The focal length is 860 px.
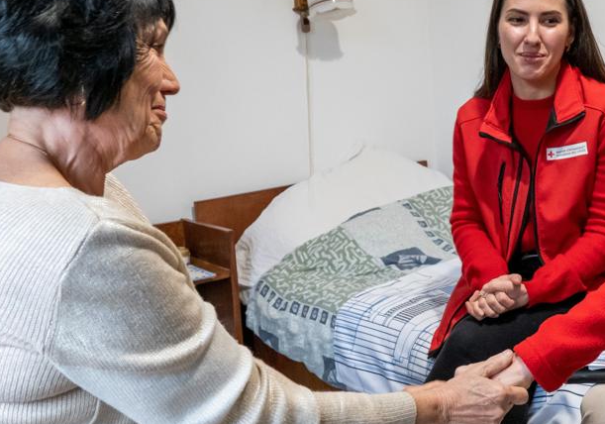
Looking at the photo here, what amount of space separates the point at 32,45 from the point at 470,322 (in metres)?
1.16

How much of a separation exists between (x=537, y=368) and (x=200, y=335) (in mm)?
611

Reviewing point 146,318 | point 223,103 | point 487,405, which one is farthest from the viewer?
point 223,103

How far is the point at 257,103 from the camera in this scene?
10.6ft

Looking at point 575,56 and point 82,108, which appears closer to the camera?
point 82,108

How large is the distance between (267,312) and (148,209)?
63cm

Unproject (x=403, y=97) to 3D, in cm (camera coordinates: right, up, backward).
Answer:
(43, 49, -364)

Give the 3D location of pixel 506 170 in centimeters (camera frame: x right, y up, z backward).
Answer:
(50, 10, -206)

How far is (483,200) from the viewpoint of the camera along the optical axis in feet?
6.97

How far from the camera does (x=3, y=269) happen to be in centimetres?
99

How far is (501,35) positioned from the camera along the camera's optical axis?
6.69ft

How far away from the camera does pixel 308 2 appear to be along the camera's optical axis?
3.13 m

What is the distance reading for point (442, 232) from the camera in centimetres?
291

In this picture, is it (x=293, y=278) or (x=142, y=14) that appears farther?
(x=293, y=278)

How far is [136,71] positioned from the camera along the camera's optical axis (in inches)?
44.8

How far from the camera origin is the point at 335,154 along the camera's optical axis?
3.46 m

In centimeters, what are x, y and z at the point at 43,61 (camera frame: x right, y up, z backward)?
(-31, 18, -107)

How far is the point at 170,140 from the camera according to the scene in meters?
3.04

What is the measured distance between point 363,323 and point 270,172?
3.72ft

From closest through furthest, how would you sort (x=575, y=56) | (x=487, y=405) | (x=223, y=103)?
(x=487, y=405), (x=575, y=56), (x=223, y=103)

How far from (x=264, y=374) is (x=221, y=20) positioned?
2177mm

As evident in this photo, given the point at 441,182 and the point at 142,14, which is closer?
the point at 142,14

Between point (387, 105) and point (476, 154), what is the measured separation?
4.92ft
